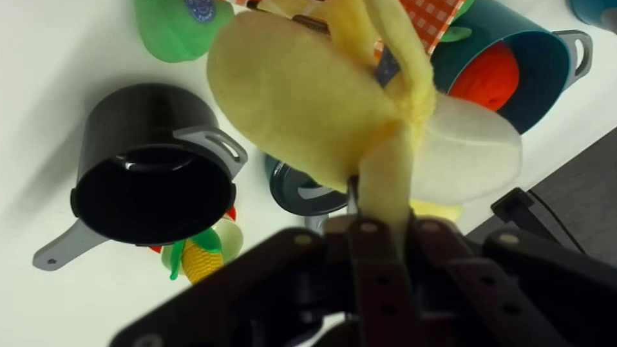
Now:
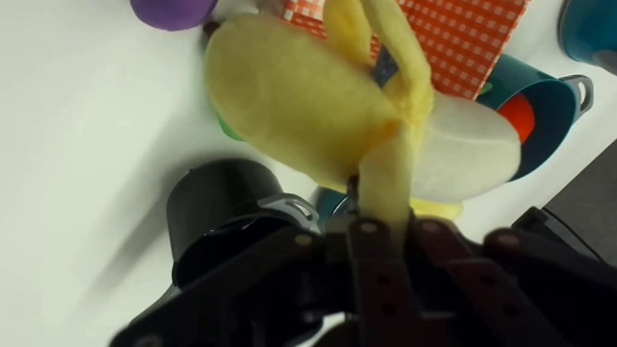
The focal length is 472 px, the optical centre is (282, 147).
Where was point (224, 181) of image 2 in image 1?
[148, 109]
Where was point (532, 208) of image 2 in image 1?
[516, 189]
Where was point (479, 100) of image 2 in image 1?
[450, 49]
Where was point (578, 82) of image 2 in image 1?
[575, 38]
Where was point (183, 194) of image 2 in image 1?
[98, 117]
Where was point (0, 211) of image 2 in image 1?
out of view
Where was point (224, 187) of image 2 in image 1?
[142, 113]
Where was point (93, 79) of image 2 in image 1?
out of view
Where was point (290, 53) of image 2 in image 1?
moved
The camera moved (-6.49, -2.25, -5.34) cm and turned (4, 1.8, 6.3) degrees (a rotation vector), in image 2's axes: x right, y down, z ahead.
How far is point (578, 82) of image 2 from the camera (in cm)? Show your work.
Match in image 1: (575, 38)
Lens distortion: small
Without the rotation = (575, 38) rotated by (-4, -1.8, -6.3) degrees = (539, 44)
Disparity in x = 539 − 578 = -39 px
Pixels from centre = 539 − 282 = 257 px
Depth = (focal length × move right − pixels from centre × move ahead) ÷ disparity = (472 × (-6.49) − 257 × (-5.34)) ÷ (-39) = (-3063.28 − (-1372.38)) ÷ (-39) = -1690.9 ÷ (-39) = 43.4 cm
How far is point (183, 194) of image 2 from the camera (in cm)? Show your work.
Match in image 1: (98, 117)
Lens distortion: small
Without the rotation = (98, 117) rotated by (-4, -1.8, -6.3) degrees = (80, 171)
Disparity in x = 80 − 183 = -103 px
Pixels from centre = 80 − 282 = -202 px
Depth = (focal length × move right − pixels from centre × move ahead) ÷ disparity = (472 × (-6.49) − (-202) × (-5.34)) ÷ (-103) = (-3063.28 − 1078.68) ÷ (-103) = -4141.96 ÷ (-103) = 40.2 cm
